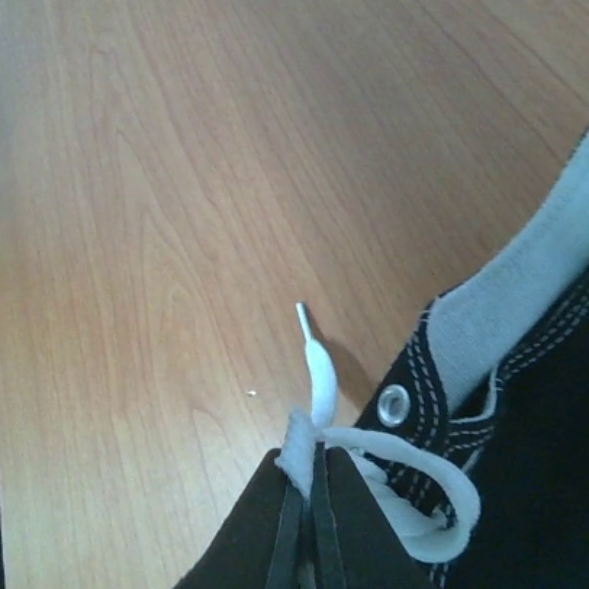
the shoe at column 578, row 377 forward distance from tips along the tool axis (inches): 1.8
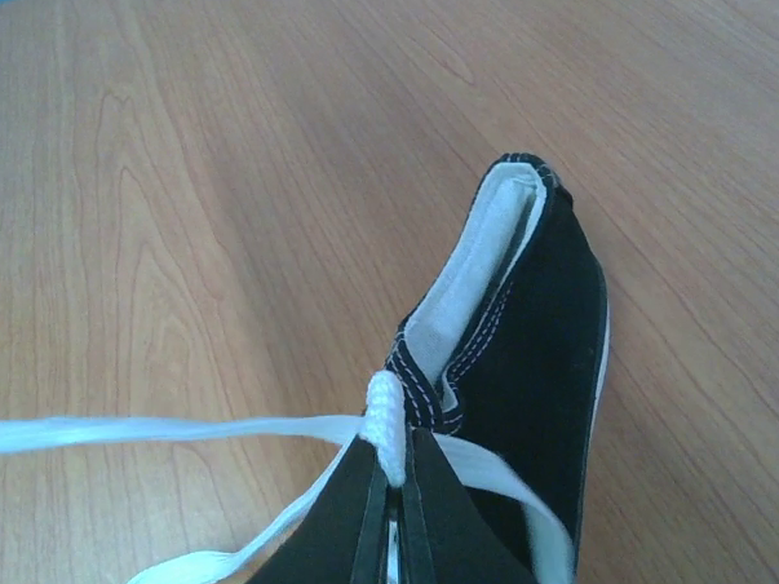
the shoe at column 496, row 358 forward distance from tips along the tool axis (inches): 2.2
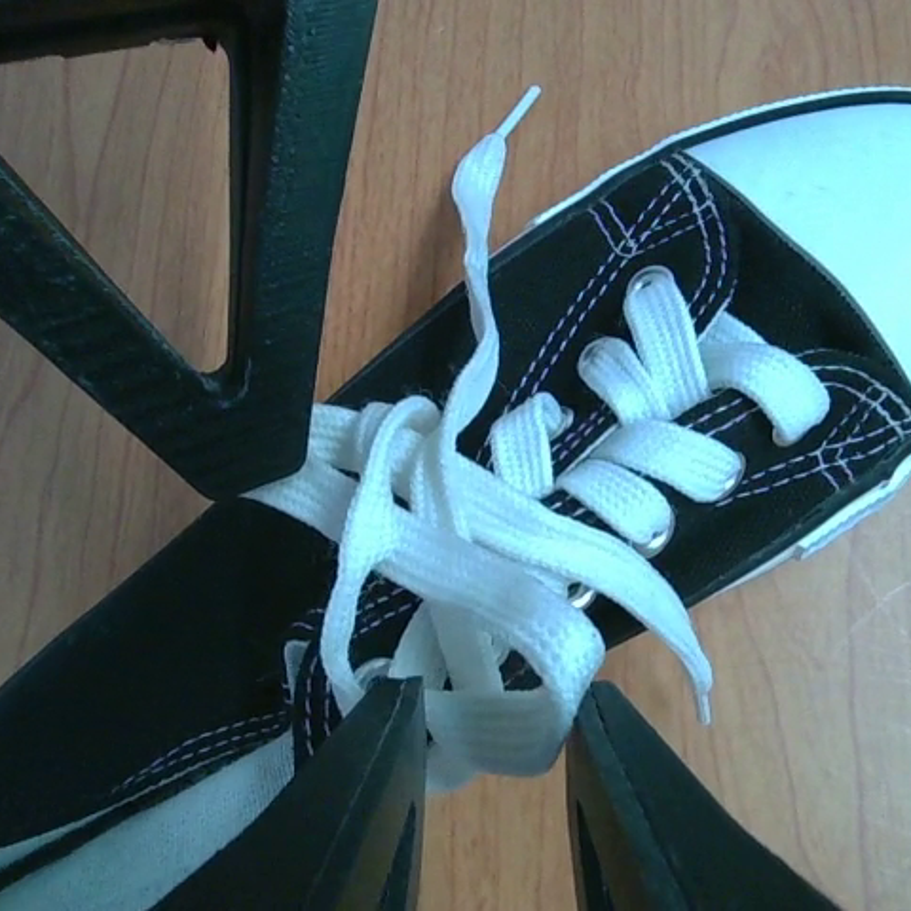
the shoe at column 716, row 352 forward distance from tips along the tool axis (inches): 2.1
